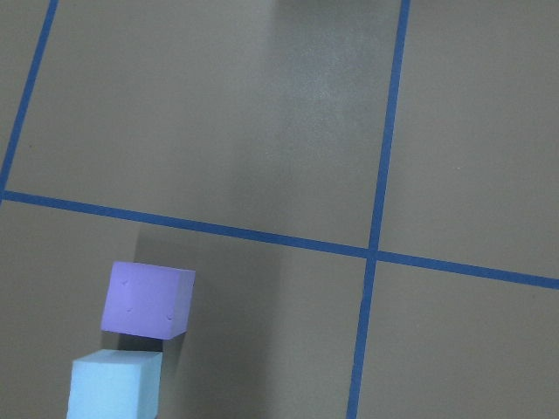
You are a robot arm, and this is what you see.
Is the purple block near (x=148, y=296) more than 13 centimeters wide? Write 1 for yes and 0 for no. 0
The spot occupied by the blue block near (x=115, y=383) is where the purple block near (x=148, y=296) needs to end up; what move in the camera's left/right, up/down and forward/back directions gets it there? Left 2.4 centimeters, down 7.1 centimeters, back 1.4 centimeters
